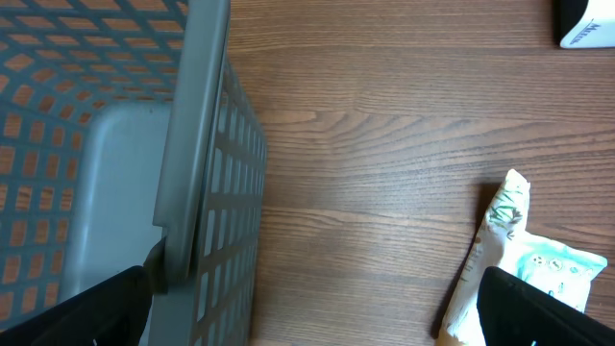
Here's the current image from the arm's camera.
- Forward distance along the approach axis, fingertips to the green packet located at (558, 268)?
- 6.8 inches
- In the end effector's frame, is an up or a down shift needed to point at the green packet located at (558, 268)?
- down
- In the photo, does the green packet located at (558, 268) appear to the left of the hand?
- no
